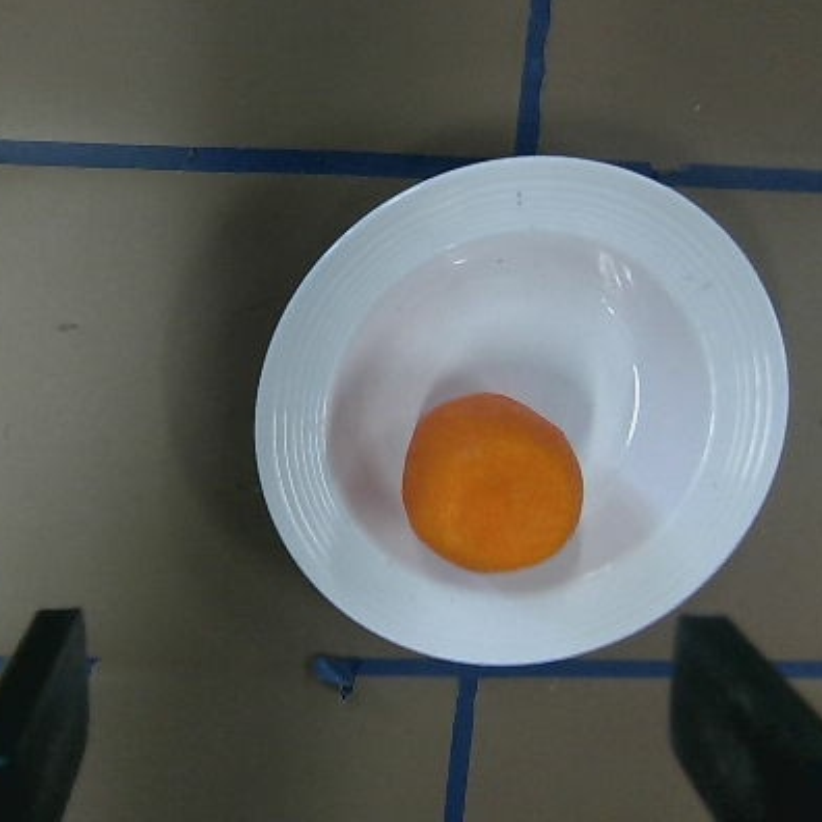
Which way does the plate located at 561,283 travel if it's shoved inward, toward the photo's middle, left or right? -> left
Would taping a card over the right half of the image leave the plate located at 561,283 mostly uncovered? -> no
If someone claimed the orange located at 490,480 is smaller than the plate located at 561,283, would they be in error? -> no
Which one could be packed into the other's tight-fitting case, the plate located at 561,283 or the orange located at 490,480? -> the orange
